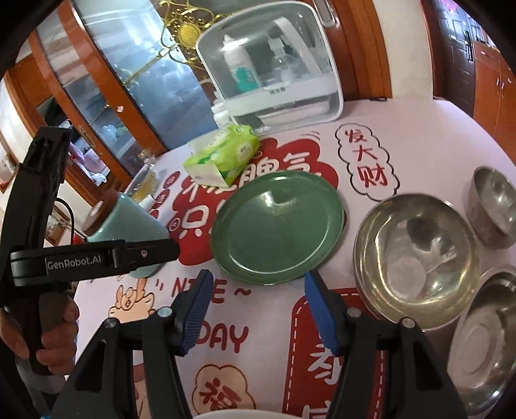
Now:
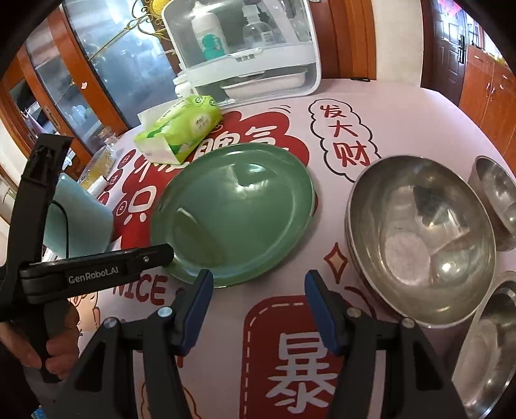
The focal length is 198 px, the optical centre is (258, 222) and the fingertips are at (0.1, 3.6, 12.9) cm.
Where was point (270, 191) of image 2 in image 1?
[308, 210]
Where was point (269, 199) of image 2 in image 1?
[308, 217]
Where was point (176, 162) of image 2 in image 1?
[224, 185]
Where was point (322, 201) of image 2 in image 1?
[349, 217]
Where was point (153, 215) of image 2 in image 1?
[211, 232]
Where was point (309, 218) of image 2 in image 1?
[340, 231]
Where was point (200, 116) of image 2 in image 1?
[243, 145]
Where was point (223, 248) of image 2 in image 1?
[272, 258]
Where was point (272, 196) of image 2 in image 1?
[310, 216]
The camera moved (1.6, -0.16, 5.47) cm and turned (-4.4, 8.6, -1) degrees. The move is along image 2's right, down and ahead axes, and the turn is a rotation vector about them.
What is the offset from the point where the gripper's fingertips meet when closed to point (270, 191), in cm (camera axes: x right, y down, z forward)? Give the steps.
Match in image 1: (308, 210)
Lens distortion: small
Without the rotation = (308, 210) rotated by (4.4, -8.6, 1) degrees = (278, 196)
Disparity in x = 278 − 270 = 8 px, too small to triangulate
Estimated depth ≈ 19.8 cm
Right of the camera = (x − centre x) × depth ÷ focal length = (270 − 258) × 19.8 ÷ 198 = 1.2 cm
Down from the camera = (y − centre y) × depth ÷ focal length = (191 − 222) × 19.8 ÷ 198 = -3.1 cm
From the fingertips = (right, down, depth) − fingertips = (1.2, -3.1, 19.8) − (0.1, 3.6, 12.9) = (1.1, -6.7, 6.9) cm
Between the fingers? no
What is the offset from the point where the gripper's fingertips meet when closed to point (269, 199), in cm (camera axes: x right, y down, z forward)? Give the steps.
Match in image 1: (308, 217)
Lens distortion: small
Without the rotation = (308, 217) rotated by (4.4, -8.6, 1) degrees = (278, 203)
Disparity in x = 278 − 269 = 9 px, too small to triangulate
Estimated depth ≈ 19.4 cm
Right of the camera = (x − centre x) × depth ÷ focal length = (269 − 258) × 19.4 ÷ 198 = 1.1 cm
Down from the camera = (y − centre y) × depth ÷ focal length = (199 − 222) × 19.4 ÷ 198 = -2.3 cm
From the fingertips = (right, down, depth) − fingertips = (1.1, -2.3, 19.4) − (0.1, 3.6, 12.9) = (1.0, -5.9, 6.5) cm
Between the fingers? no
